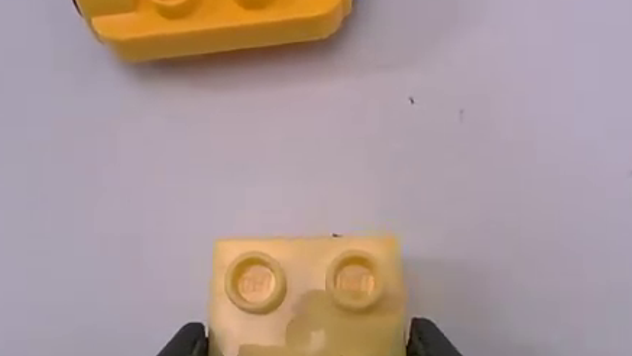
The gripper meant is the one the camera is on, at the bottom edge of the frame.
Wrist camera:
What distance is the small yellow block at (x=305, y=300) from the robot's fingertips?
That's about 0.011 m.
